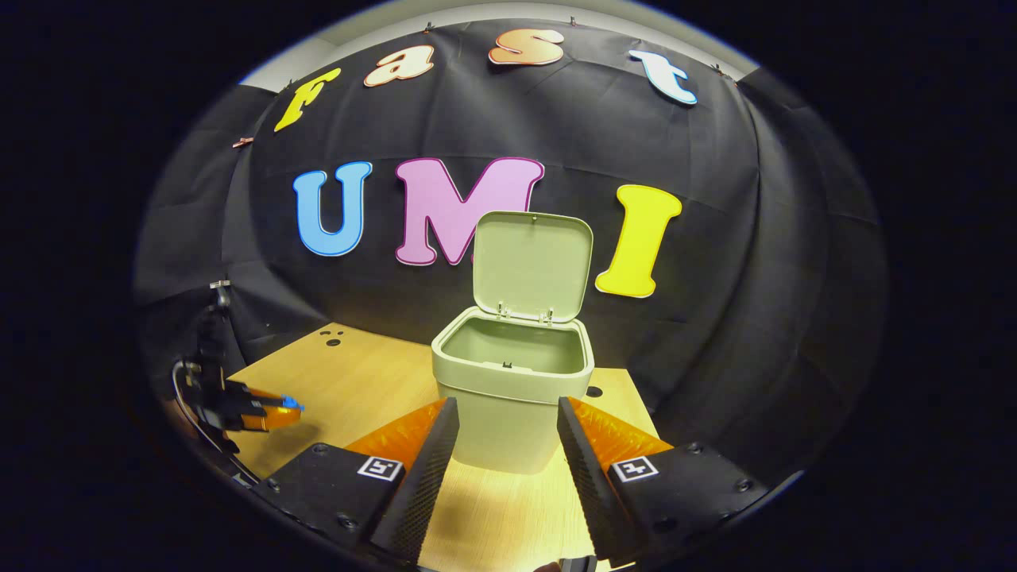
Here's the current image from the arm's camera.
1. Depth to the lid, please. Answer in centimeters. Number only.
42.0
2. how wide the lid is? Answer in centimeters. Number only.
19.7
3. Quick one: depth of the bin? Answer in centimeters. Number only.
26.6
